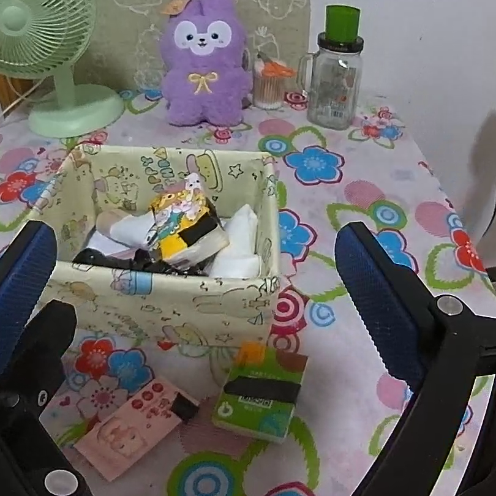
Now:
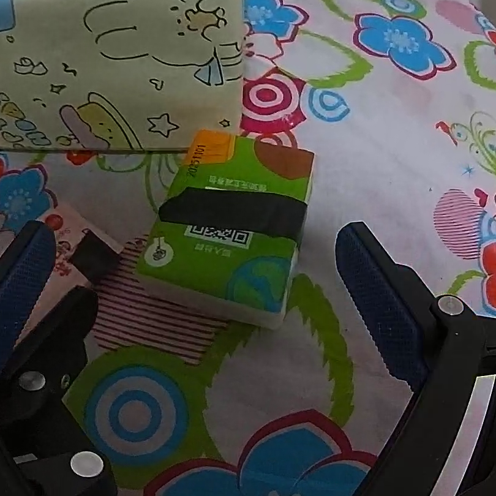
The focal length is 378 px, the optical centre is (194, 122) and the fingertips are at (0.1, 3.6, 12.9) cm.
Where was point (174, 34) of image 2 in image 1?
[241, 307]
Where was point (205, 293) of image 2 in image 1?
[247, 428]
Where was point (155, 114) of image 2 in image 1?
[221, 333]
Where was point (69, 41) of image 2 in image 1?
[180, 303]
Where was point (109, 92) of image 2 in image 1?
[197, 323]
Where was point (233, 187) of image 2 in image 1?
[263, 377]
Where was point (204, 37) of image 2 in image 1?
[257, 309]
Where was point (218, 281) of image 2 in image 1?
[254, 423]
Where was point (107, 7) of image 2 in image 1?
[207, 296]
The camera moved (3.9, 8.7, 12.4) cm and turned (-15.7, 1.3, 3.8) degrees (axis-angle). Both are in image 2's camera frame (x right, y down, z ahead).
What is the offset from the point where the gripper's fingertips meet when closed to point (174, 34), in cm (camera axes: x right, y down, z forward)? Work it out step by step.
Match in image 1: (241, 307)
Lens distortion: too large to triangulate
Estimated depth ≈ 13.4 cm
Right of the camera = (x − centre x) × depth / focal length = (174 − 194) × 13.4 / 378 = -0.7 cm
Down from the camera = (y − centre y) × depth / focal length = (34 − 122) × 13.4 / 378 = -3.1 cm
From the fingertips = (right, down, depth) − fingertips = (-0.7, -3.1, 13.4) − (0.1, 3.6, 12.9) = (-0.8, -6.7, 0.5) cm
Between the fingers? no
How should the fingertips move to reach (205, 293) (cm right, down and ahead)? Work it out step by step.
Match in image 1: (247, 428)
Lens distortion: too large to triangulate
Estimated depth ≈ 11.3 cm
Right of the camera ≈ 0.3 cm
Down from the camera ≈ 5.5 cm
From the fingertips = (right, down, depth) − fingertips = (0.3, 5.5, 11.3) − (0.1, 3.6, 12.9) = (0.2, 1.9, -1.6) cm
Between the fingers? maybe
